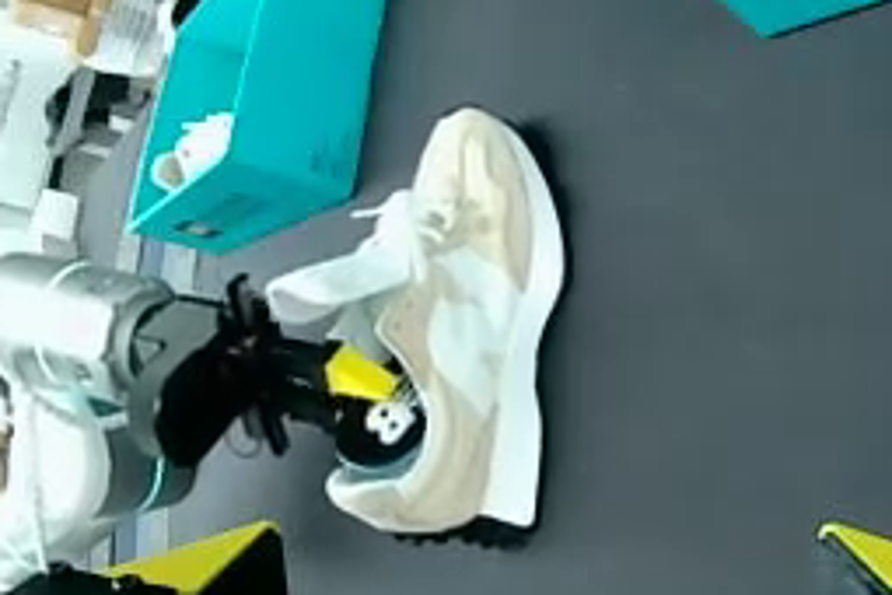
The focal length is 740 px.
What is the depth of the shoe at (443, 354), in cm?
46.4
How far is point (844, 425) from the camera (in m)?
0.324
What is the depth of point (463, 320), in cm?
43.2
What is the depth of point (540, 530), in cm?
44.0
